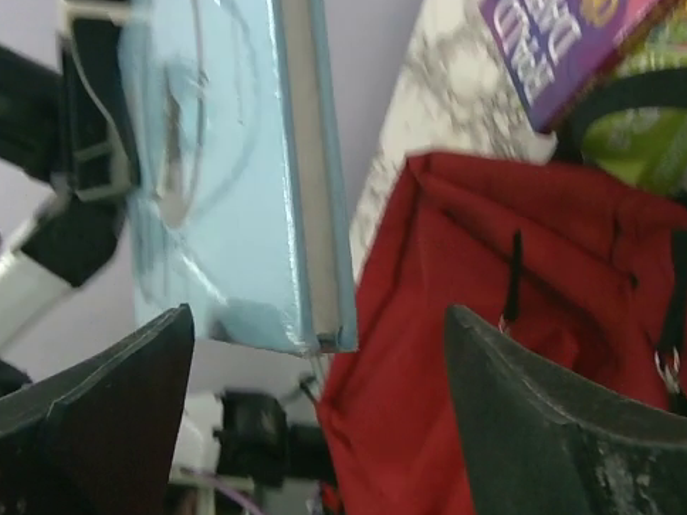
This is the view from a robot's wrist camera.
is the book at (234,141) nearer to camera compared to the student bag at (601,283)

yep

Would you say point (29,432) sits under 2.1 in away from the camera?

nope

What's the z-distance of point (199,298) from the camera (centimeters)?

16.9 cm

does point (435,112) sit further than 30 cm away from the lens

yep

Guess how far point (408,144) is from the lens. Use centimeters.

64.4 cm

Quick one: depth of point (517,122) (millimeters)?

431 mm

